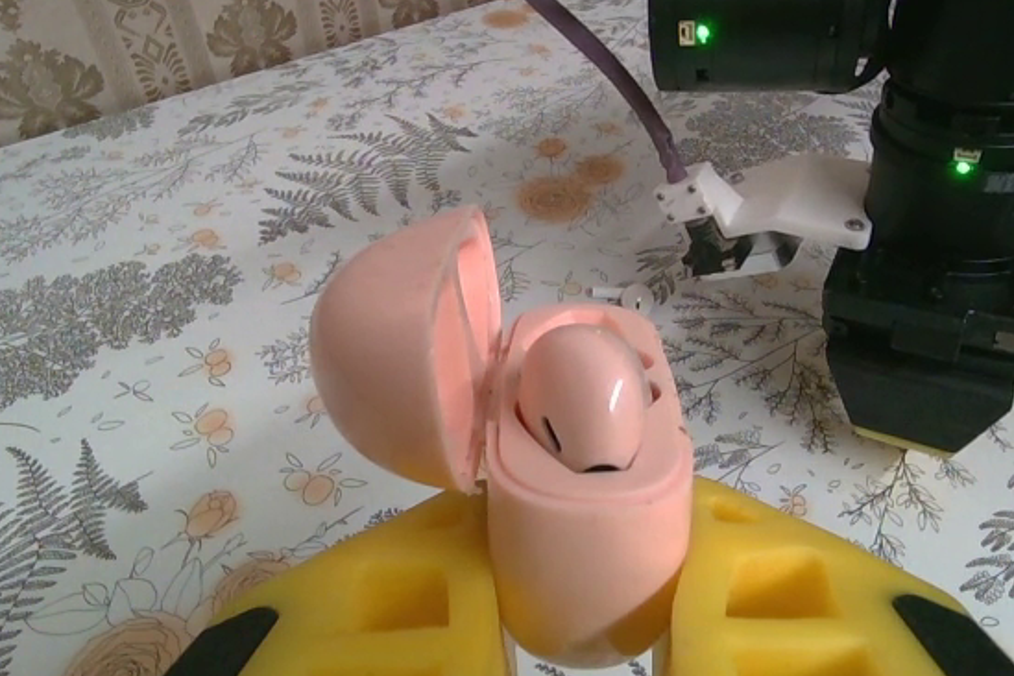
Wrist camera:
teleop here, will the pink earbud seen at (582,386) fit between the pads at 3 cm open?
yes

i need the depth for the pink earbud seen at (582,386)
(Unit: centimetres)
6.6

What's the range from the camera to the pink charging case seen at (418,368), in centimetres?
6.0

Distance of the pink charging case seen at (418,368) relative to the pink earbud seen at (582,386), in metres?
0.015

